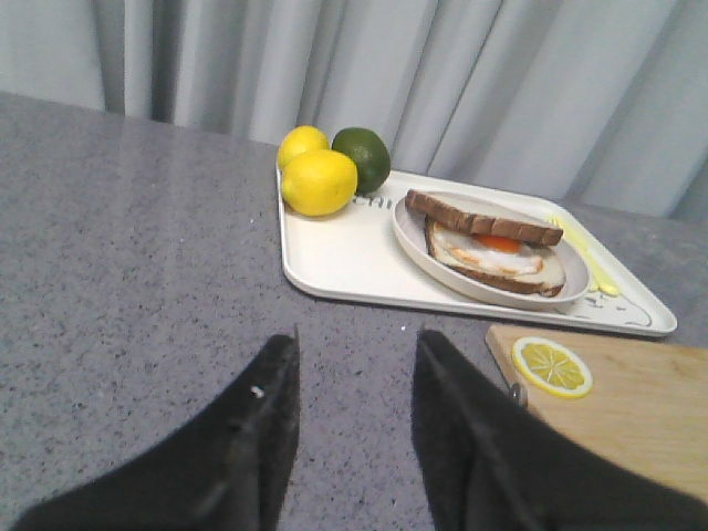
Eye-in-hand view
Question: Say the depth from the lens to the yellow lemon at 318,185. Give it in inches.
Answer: 19.9 in

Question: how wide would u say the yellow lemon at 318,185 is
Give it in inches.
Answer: 2.9 in

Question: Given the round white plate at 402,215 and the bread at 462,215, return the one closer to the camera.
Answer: the bread

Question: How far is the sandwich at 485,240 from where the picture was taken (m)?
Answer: 0.517 m

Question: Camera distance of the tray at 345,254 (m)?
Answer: 0.492 m

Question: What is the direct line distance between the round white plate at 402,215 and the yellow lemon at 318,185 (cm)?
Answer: 9.9 cm

